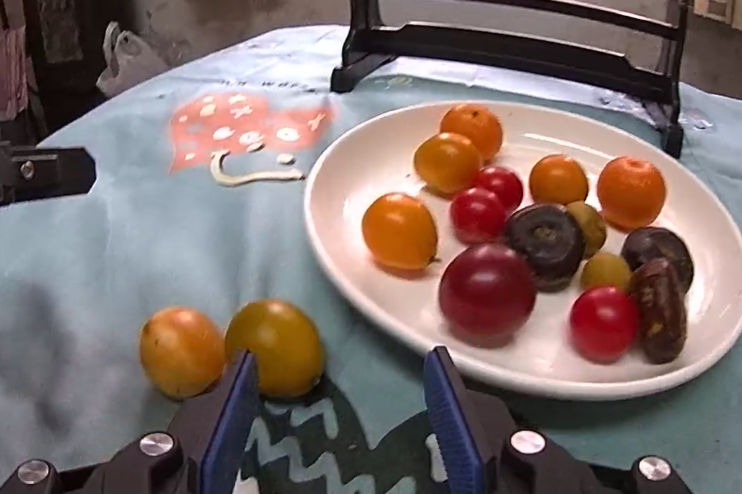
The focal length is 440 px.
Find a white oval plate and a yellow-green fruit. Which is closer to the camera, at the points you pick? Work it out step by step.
White oval plate: at (368, 161), depth ≈ 28.0 cm
Yellow-green fruit: at (276, 330), depth ≈ 16.3 cm
Depths: 16.3 < 28.0
Closer to the camera: yellow-green fruit
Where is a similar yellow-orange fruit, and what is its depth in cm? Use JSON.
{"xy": [632, 188], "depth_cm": 21.4}
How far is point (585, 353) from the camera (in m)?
0.162
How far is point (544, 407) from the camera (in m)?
0.158
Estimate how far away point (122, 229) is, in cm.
26.7
